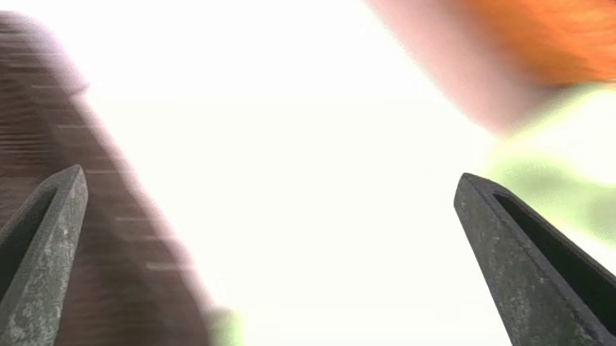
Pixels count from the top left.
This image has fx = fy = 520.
For pixel (434, 91) and pixel (23, 76), whose distance to the camera is larger?
Answer:
Of pixel (434, 91) and pixel (23, 76), the one farther from the camera is pixel (434, 91).
Distance of pixel (415, 4) from the lens?
Answer:
From where the picture was taken, pixel (415, 4) is about 36.3 cm away.
Give me the depth of pixel (602, 119).
Answer:
Relative to the camera, pixel (602, 119) sits at a depth of 34.8 cm.
